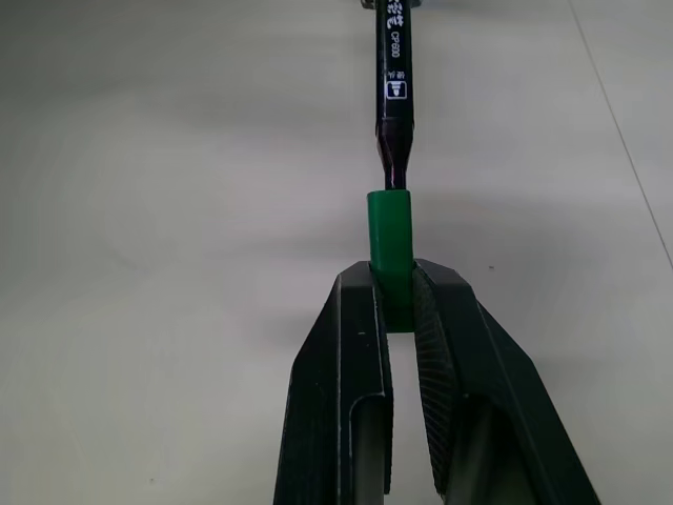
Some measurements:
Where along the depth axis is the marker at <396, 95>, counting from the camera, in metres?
0.112
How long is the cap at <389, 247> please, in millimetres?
33
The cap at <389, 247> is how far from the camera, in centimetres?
9.5
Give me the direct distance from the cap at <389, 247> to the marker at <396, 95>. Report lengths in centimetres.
4.5
